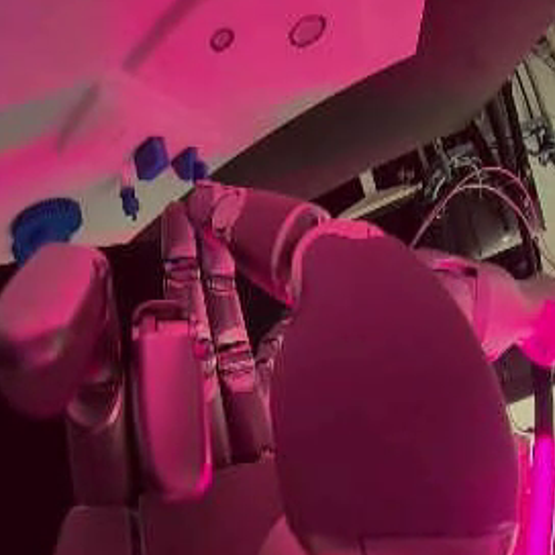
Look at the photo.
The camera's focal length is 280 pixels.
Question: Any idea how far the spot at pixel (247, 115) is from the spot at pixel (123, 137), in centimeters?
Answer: Roughly 9.6 cm.

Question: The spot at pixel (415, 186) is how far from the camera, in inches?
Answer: Roughly 51.4 in.

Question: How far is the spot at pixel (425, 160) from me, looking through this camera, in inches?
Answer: Roughly 49.6 in.

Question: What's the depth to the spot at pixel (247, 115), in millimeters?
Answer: Roughly 204 mm.

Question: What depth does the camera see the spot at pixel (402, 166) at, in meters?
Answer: Roughly 1.325 m.

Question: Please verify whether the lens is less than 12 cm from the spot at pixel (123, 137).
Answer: No.

